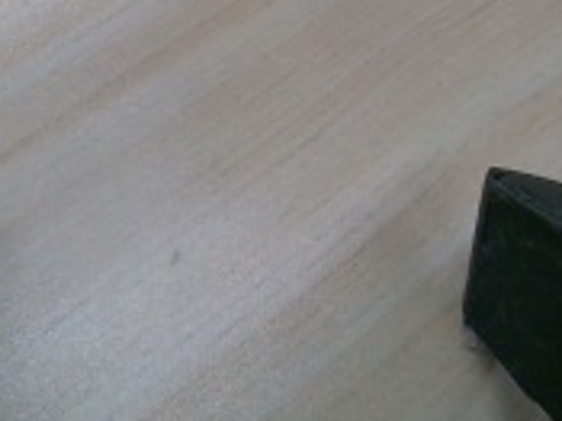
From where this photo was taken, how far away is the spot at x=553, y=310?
8.4 cm from the camera.
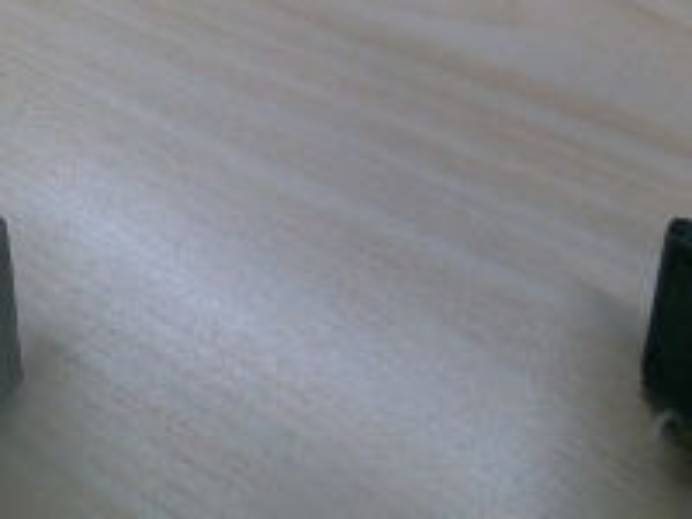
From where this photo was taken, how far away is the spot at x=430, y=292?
10.9 cm from the camera.
